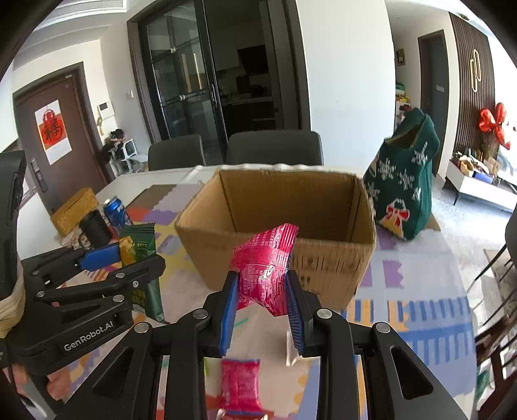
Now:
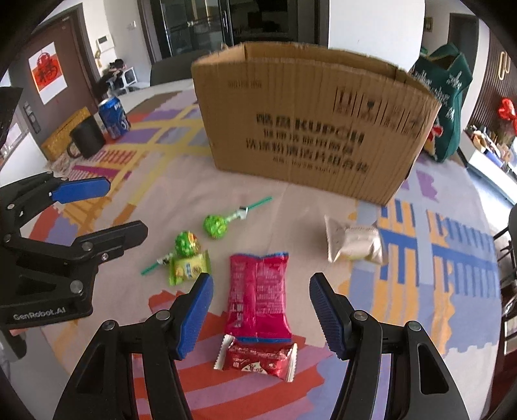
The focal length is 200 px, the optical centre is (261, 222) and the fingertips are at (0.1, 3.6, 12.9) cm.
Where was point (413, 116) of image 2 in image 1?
[348, 262]
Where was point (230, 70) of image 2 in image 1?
[203, 236]
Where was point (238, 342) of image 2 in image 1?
[228, 414]
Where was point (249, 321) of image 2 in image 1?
[234, 402]
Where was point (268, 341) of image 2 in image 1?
[247, 413]
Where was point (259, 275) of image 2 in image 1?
[239, 375]
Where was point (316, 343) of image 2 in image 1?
[282, 414]
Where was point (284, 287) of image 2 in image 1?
[257, 382]
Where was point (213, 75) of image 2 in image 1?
[191, 237]
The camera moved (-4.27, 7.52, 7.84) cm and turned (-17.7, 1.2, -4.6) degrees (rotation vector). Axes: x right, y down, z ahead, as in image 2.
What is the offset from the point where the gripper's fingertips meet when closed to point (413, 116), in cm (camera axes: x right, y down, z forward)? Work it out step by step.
In image 1: (348, 262)
Lens distortion: too large to triangulate
Depth by eye ≈ 10.9 cm
Right of the camera ≈ 12.4 cm
Down from the camera ≈ -8.6 cm
From the fingertips = (right, down, depth) - fingertips = (12.4, -8.6, 10.9) - (0.1, 3.6, 12.9) = (12.3, -12.2, -2.0) cm
Would the fingertips close on that exact spot? no
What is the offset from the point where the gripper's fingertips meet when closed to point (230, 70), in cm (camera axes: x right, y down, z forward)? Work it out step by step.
In image 1: (203, 236)
Lens distortion: too large to triangulate
Depth by eye ≈ 13.4 cm
Right of the camera ≈ -2.7 cm
Down from the camera ≈ -13.2 cm
From the fingertips = (right, down, depth) - fingertips = (-2.7, -13.2, 13.4) - (0.1, 3.6, 12.9) = (-2.8, -16.8, 0.5) cm
Would the fingertips close on that exact spot? no
